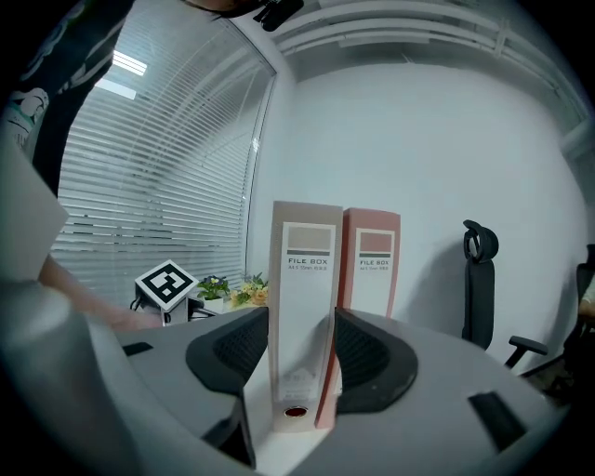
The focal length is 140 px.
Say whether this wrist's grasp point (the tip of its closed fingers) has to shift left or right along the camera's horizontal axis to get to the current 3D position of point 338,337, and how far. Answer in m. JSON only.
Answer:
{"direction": "right", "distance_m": 0.038}

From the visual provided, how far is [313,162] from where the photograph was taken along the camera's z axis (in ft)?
2.841

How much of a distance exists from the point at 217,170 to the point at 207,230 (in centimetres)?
27.6

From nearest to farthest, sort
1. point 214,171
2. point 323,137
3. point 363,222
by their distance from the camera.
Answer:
1. point 363,222
2. point 214,171
3. point 323,137

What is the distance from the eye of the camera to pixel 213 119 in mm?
474

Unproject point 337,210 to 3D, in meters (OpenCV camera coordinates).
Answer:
(0.031, -0.021, 0.106)

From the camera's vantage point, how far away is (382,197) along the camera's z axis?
679 mm

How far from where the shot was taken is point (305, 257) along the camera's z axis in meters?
0.103

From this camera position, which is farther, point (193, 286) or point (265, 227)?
point (265, 227)

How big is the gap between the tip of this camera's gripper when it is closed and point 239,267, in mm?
664

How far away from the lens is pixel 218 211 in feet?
1.899

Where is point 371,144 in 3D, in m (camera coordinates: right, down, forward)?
(0.443, -0.566, 0.706)

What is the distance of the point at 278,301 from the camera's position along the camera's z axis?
103mm

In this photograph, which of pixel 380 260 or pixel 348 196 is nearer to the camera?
pixel 380 260

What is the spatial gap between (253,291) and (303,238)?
1.803ft

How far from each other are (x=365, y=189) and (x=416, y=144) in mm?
434

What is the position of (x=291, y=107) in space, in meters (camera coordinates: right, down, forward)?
(-0.061, -1.144, 0.971)

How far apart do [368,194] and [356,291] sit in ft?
2.436

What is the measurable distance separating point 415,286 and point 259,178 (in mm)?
1014

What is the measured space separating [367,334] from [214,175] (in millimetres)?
717

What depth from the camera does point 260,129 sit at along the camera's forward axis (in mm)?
717

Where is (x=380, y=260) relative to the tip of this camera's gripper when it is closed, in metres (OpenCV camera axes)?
(0.083, -0.032, 0.011)

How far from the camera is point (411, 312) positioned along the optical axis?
57.5cm

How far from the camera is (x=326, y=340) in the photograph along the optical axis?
0.105 metres

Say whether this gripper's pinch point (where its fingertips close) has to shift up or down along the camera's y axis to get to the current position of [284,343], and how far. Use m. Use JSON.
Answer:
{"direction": "down", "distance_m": 0.037}

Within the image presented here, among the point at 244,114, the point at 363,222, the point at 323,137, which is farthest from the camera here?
the point at 323,137

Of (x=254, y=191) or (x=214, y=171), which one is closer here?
(x=214, y=171)
